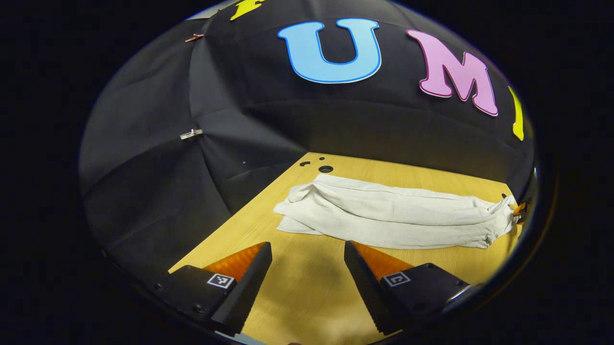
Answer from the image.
Report the depth value at the spot at (250, 259).
about 0.102 m

Depth reading at the spot at (380, 256)?
about 0.102 m

Which of the two, the spot at (357, 251) or the spot at (387, 268), is further from the camera?
the spot at (357, 251)

Out of the spot at (383, 266) and the spot at (398, 275), which one is the farther away?
the spot at (383, 266)

What's the z-distance of the spot at (365, 262) from the camera?
about 0.098 m

